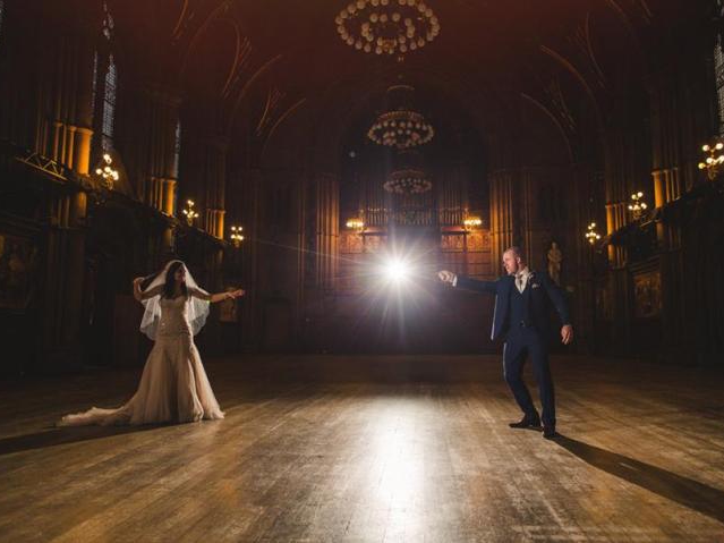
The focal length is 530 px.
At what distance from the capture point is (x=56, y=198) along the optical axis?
1267 centimetres

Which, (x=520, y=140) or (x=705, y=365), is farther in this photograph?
(x=520, y=140)

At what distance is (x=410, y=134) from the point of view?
22152 mm

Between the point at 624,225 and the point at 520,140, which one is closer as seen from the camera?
the point at 624,225

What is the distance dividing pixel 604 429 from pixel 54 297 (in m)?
12.2

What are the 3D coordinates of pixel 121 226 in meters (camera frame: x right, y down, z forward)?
(-7.14, -1.35, 15.87)

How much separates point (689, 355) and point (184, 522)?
15966mm

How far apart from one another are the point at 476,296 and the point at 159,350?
1979 centimetres

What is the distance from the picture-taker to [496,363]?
1627 centimetres

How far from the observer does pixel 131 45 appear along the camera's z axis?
56.6ft

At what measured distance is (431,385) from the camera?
31.9 feet

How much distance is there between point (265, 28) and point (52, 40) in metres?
11.5

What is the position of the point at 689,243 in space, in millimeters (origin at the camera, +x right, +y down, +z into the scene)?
(9689, -838, 15292)

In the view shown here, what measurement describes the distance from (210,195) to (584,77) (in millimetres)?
16582

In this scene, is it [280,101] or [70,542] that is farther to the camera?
[280,101]

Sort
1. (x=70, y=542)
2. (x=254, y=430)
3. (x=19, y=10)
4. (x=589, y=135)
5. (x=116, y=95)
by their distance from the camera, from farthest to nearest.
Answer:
1. (x=589, y=135)
2. (x=116, y=95)
3. (x=19, y=10)
4. (x=254, y=430)
5. (x=70, y=542)

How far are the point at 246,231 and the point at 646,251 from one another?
17.2m

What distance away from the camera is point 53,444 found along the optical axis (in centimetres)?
466

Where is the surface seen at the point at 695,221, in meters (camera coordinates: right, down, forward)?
(9.60, -1.44, 14.89)

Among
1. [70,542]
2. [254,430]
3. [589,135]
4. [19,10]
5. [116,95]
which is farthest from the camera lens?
[589,135]

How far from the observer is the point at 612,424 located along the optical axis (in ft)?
18.6

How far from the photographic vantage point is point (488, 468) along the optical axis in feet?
12.4

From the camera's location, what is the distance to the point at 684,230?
15449 mm
